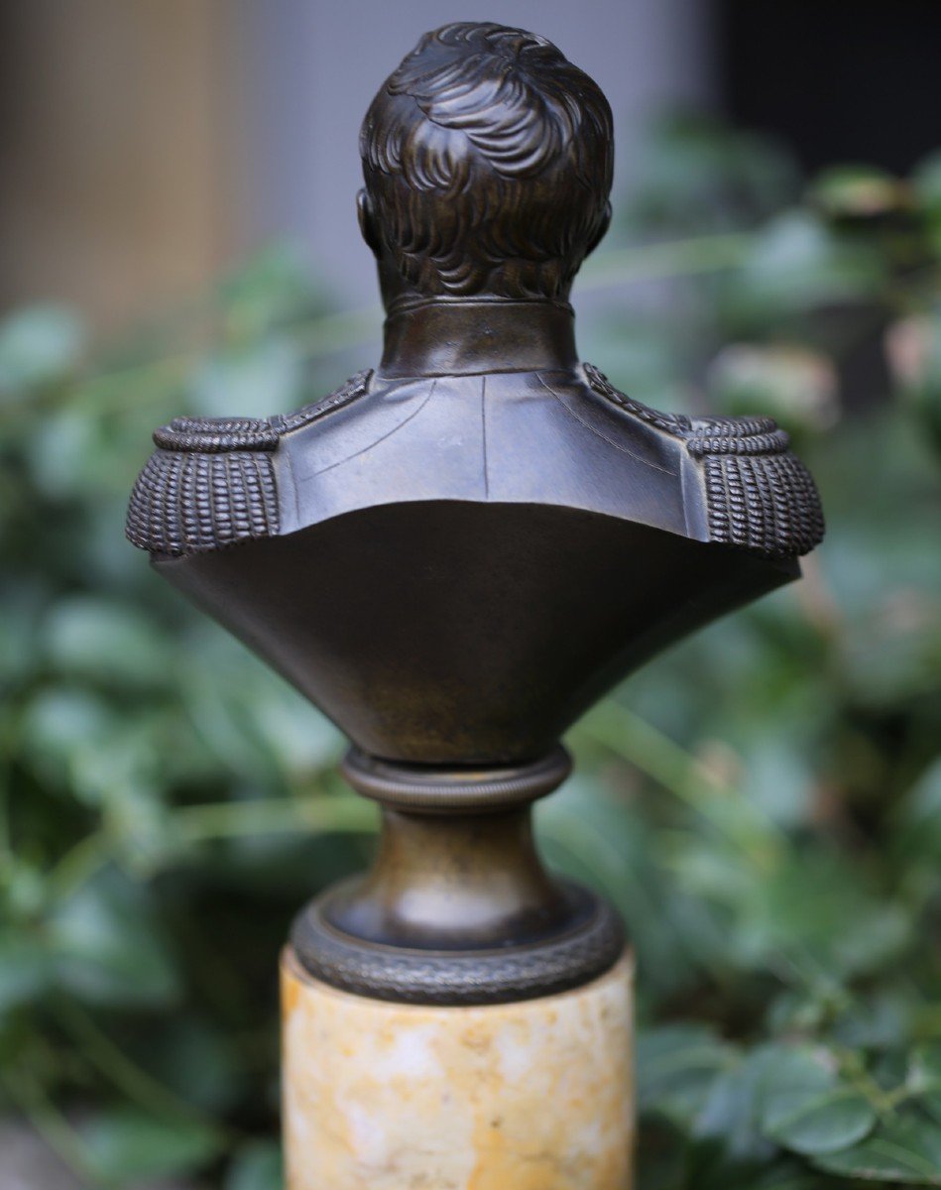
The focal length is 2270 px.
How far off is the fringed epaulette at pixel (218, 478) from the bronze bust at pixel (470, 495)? 4.5 centimetres
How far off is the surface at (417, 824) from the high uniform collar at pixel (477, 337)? 9.2 centimetres
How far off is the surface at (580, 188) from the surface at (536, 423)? 4.1 centimetres
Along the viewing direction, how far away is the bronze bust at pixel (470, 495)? 37.6 centimetres
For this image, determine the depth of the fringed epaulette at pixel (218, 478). 38.7 centimetres
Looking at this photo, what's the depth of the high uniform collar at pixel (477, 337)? 39.6 centimetres
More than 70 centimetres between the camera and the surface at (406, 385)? No
